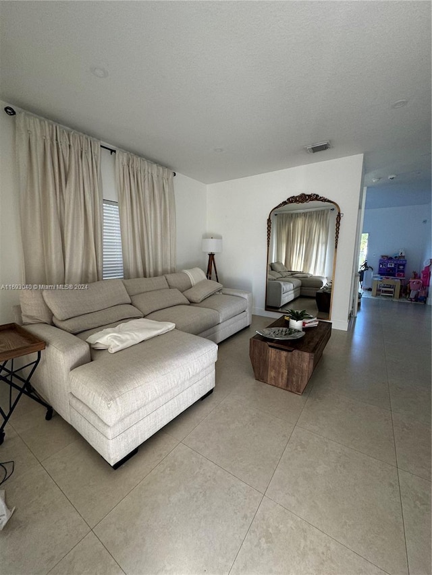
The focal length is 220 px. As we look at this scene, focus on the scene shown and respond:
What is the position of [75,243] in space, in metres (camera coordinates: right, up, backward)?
(-1.60, 0.50, -2.54)

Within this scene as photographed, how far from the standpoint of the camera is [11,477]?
1218 mm

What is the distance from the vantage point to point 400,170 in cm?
377

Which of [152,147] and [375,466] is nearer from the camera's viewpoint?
[375,466]

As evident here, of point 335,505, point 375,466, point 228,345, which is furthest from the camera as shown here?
point 228,345

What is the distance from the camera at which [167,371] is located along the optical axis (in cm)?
144

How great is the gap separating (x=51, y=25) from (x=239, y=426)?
283 cm

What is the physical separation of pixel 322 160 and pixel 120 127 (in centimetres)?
282

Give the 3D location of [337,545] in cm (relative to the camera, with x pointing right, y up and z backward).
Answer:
(52, -110, -95)

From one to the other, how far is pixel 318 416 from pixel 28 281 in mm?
2950

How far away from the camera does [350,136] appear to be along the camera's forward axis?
8.52 ft

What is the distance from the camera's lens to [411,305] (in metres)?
5.37

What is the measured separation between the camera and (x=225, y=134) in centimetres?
259

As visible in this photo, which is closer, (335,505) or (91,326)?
(335,505)

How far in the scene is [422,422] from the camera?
5.41ft

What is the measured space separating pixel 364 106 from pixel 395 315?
393cm

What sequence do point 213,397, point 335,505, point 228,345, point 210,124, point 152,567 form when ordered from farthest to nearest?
point 228,345, point 210,124, point 213,397, point 335,505, point 152,567

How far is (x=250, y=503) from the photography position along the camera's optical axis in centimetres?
111

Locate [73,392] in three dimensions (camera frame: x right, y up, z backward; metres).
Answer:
(-0.85, -0.63, -1.34)

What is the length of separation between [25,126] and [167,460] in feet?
10.0

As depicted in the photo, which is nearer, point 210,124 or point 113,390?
point 113,390

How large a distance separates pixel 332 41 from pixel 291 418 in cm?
258

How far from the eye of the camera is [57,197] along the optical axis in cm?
237
